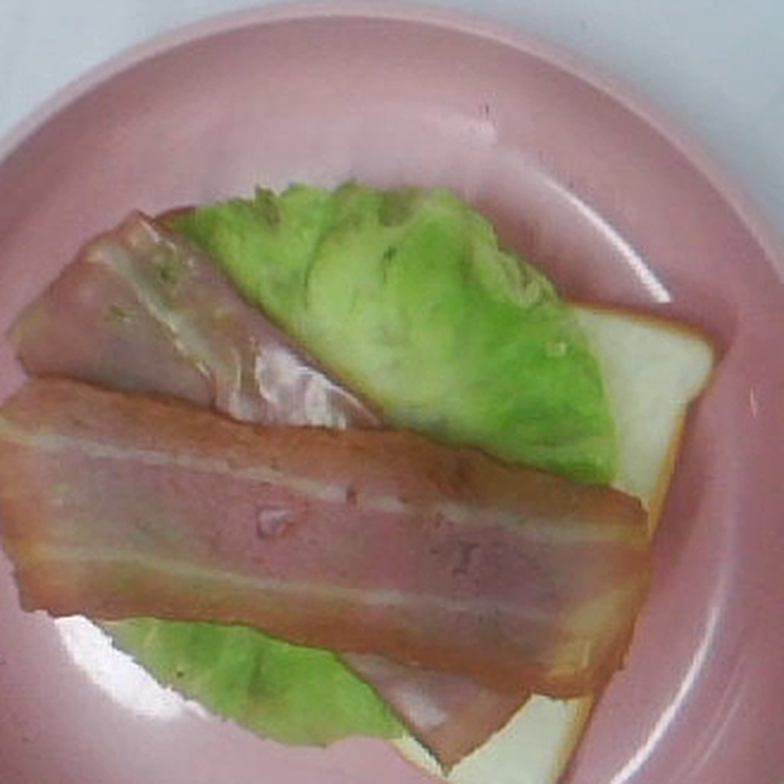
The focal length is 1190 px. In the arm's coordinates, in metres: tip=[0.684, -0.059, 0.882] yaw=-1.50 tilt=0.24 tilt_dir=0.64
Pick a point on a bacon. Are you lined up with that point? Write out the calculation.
Bacon: pixel (406, 546)
Where the gripper would land: (405, 498)
Error right in the image: about 0.000 m
Error up in the image: about -0.009 m
Image right, in the arm's axes = (cos(yaw), sin(yaw)) = (cos(-1.50), sin(-1.50)) = (0.071, -0.997)
Image up, in the arm's axes = (-sin(yaw), cos(yaw)) = (0.997, 0.071)
Move = error right * image right + error up * image up = 0.000 * (0.071, -0.997) + (-0.009) * (0.997, 0.071) = (-0.009, -0.001) m
Target = tip + move = (0.684, -0.059) + (-0.009, -0.001) = (0.675, -0.060) m
Length of the move = sqrt((-0.009)^2 + (-0.001)^2) = 0.009 m
Lined up (within 0.02 m)? 0.009 < 0.02, so yes
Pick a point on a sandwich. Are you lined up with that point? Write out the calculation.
Sandwich: pixel (315, 444)
Where the gripper would land: (405, 498)
Error right in the image: about -0.018 m
Error up in the image: about 0.009 m
Image right, in the arm's axes = (cos(yaw), sin(yaw)) = (cos(-1.50), sin(-1.50)) = (0.071, -0.997)
Image up, in the arm's axes = (-sin(yaw), cos(yaw)) = (0.997, 0.071)
Move = error right * image right + error up * image up = -0.018 * (0.071, -0.997) + 0.009 * (0.997, 0.071) = (0.008, 0.019) m
Target = tip + move = (0.684, -0.059) + (0.008, 0.019) = (0.692, -0.040) m
Length of the move = sqrt(0.008^2 + 0.019^2) = 0.021 m
Lined up (within 0.02 m)? 0.021 >= 0.02, so no
